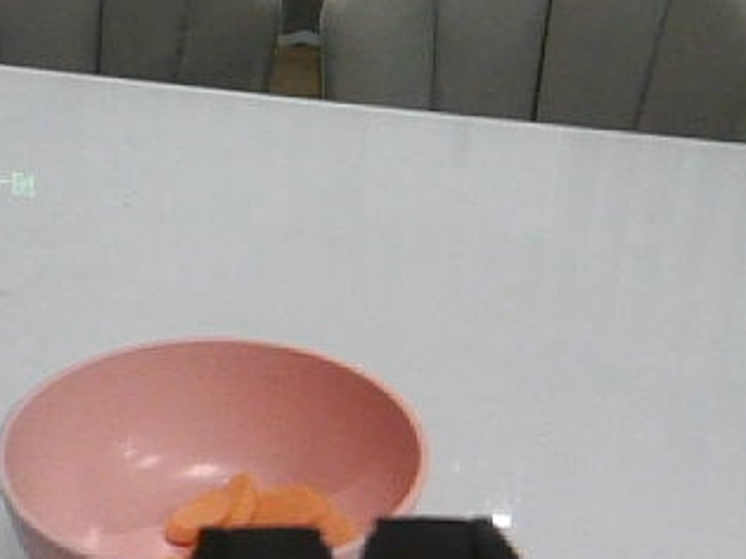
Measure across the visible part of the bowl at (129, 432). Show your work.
Real size: about 13.7 cm
Opposite edges: (15, 527), (419, 424)
Size in the image = sqrt((419 - 15)^2 + (527 - 424)^2) = 417 px
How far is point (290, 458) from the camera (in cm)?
43.4
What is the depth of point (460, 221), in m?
0.71
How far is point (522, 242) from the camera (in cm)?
68.8
